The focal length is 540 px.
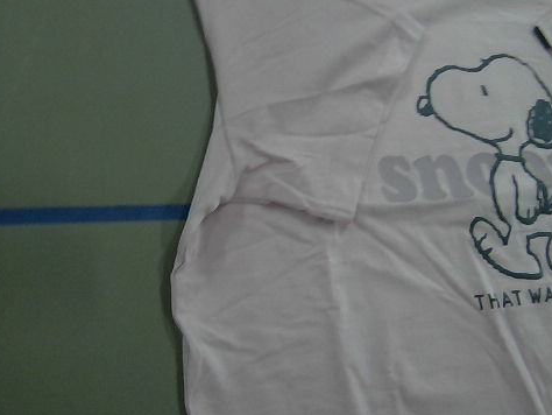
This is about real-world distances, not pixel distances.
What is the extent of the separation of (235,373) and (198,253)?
72mm

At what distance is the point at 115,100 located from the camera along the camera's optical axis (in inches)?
13.16

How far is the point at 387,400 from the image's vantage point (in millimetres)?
331

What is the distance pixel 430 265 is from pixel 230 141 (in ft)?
0.504

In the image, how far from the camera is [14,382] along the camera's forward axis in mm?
281

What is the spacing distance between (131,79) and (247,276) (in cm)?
14.5

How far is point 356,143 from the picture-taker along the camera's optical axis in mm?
370

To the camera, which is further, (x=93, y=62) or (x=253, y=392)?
(x=93, y=62)

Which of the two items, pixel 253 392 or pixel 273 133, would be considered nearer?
pixel 253 392

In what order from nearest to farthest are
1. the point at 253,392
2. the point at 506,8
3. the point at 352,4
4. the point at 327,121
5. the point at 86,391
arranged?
1. the point at 86,391
2. the point at 253,392
3. the point at 327,121
4. the point at 352,4
5. the point at 506,8

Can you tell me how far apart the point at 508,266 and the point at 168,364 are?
0.236 meters

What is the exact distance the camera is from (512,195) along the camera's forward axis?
393 millimetres

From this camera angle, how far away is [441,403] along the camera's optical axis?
0.340 m

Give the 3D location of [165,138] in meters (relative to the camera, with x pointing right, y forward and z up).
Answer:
(-0.069, 0.337, 0.044)

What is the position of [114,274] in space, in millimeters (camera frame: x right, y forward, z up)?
(-93, 308, -39)

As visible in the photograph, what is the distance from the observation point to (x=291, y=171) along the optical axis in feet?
1.150

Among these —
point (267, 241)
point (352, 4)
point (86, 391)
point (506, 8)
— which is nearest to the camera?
point (86, 391)

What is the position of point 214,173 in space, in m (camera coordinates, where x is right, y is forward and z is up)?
(-0.038, 0.336, 0.021)

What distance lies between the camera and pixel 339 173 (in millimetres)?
360

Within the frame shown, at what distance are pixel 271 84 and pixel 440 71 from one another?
0.132m

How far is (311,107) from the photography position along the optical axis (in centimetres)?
36.9

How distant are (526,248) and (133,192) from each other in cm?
27.0

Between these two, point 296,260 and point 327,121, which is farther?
point 327,121
